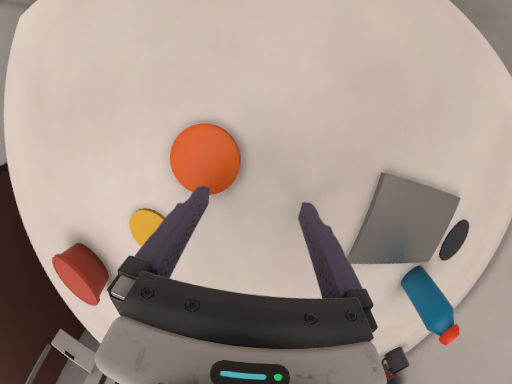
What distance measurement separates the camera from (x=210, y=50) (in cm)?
14.1

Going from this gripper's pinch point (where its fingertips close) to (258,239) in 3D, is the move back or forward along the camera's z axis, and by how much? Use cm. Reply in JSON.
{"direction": "forward", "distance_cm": 4.6}

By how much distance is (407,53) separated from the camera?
0.13 m

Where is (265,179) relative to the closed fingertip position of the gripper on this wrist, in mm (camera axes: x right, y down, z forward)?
(10, -22, 19)

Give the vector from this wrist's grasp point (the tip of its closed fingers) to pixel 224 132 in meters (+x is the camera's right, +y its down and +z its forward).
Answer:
(-0.027, -0.062, -0.003)

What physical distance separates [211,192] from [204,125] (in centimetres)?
6.4

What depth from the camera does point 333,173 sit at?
18.2cm

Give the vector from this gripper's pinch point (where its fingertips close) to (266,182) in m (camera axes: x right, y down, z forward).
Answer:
(0.011, -0.019, 0.020)

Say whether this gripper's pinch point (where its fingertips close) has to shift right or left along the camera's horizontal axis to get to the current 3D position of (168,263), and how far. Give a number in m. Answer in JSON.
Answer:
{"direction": "left", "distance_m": 0.041}

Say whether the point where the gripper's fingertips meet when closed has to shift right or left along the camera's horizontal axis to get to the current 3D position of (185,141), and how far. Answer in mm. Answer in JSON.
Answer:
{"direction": "left", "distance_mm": 64}

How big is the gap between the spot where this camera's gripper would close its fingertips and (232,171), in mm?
36

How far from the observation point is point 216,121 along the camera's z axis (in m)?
0.17

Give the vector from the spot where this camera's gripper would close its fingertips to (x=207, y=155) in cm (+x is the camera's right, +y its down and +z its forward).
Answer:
(-4.3, -4.3, 0.3)

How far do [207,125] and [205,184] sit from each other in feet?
0.18

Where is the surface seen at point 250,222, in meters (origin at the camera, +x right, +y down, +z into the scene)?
(-0.006, 0.033, 0.206)

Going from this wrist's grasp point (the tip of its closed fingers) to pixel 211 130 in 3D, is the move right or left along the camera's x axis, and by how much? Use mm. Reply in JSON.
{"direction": "left", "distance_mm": 38}

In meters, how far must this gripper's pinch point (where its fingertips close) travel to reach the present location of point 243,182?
0.03

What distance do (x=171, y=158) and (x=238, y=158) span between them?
66 millimetres

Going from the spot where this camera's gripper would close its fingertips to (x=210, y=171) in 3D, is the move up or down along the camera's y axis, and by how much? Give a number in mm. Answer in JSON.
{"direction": "up", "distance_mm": 29}

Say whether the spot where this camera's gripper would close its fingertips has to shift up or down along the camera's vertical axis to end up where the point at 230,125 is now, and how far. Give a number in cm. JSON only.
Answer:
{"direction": "up", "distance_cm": 7.0}
